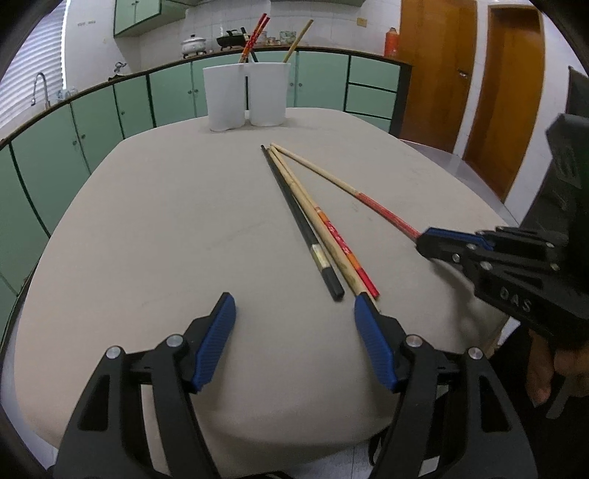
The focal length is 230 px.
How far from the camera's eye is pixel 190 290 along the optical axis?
128 millimetres

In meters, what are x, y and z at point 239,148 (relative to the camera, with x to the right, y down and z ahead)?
(-0.077, -0.127, 0.289)

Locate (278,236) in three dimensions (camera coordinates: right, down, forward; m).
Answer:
(-0.013, -0.003, 0.165)

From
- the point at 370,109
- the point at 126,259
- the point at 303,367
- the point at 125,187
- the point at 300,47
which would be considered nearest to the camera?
the point at 303,367

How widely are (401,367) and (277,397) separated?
0.190 ft

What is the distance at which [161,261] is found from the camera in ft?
0.466

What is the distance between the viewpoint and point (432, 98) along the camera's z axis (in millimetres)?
1640

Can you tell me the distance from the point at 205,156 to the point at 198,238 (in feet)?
0.534

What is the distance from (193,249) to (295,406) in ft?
0.402

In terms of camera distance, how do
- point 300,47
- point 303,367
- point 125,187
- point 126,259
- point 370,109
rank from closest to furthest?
point 303,367 → point 126,259 → point 125,187 → point 300,47 → point 370,109

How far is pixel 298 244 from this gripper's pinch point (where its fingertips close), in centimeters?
4.4

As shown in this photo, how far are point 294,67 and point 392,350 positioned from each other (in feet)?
5.716

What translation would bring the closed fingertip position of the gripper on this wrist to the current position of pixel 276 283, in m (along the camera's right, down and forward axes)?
(-0.011, -0.009, 0.005)

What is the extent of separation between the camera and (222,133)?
34.3 cm

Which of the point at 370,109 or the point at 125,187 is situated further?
the point at 370,109

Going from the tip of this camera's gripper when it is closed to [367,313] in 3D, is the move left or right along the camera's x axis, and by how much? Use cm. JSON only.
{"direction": "right", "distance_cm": 3.4}

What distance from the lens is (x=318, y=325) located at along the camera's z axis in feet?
0.382

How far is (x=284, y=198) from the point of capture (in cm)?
20.1

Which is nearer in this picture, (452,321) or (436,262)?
(452,321)

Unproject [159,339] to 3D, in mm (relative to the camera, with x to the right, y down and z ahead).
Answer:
(-76, 55, 102)

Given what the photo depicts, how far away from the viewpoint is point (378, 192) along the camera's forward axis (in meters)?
0.219

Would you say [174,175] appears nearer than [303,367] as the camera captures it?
No

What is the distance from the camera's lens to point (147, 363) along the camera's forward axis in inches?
2.52

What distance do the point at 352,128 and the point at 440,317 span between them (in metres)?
0.383

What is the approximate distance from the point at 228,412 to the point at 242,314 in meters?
0.055

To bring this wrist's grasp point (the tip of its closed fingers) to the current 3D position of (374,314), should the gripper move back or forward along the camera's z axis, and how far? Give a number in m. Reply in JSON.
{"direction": "back", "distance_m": 0.034}

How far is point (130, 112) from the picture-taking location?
4.032ft
